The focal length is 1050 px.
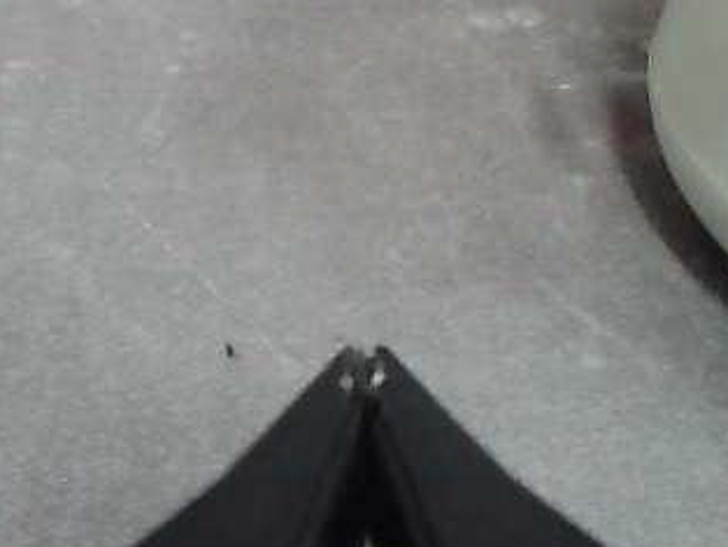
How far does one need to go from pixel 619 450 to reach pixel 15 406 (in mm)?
144

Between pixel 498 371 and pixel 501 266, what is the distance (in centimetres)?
4.0

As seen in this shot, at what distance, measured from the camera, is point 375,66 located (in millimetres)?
378

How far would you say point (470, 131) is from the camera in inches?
13.92

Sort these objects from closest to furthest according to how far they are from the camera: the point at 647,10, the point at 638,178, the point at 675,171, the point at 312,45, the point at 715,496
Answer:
the point at 715,496 → the point at 675,171 → the point at 638,178 → the point at 312,45 → the point at 647,10

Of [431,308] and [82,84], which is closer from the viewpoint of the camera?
[431,308]

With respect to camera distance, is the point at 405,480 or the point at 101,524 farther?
the point at 101,524

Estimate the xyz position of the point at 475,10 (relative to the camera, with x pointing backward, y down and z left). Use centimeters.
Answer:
(-41.8, -10.6, -4.5)

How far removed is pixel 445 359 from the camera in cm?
27.6

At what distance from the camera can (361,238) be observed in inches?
12.13

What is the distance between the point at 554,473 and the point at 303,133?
0.471 ft

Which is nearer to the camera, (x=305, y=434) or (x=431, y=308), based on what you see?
(x=305, y=434)

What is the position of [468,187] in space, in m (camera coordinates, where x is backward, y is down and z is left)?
(-0.331, -0.027, -0.033)

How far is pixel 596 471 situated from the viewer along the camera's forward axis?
255mm

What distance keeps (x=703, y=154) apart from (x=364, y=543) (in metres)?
0.197

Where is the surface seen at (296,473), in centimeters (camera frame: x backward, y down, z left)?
(-9.8, 1.8, 0.6)

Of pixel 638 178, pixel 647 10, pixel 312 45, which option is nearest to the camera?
pixel 638 178

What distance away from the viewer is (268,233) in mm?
305

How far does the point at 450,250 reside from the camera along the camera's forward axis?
30.8 cm

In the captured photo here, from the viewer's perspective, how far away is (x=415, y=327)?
0.284 m

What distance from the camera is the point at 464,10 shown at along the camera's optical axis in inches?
16.42

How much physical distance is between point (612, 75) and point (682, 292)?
0.381 ft

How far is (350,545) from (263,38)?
11.63 inches
